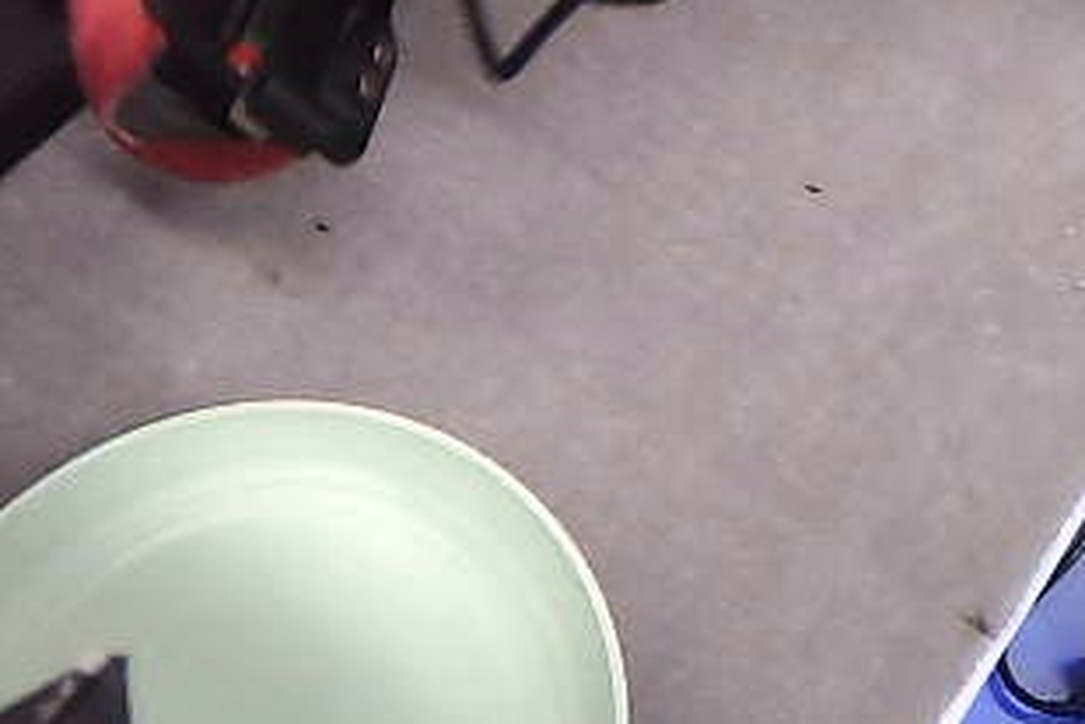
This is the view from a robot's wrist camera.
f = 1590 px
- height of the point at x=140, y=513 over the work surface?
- 0.02 metres
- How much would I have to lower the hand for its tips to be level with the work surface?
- 0.31 metres
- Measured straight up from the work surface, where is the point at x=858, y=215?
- 0.00 metres
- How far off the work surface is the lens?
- 0.44 metres
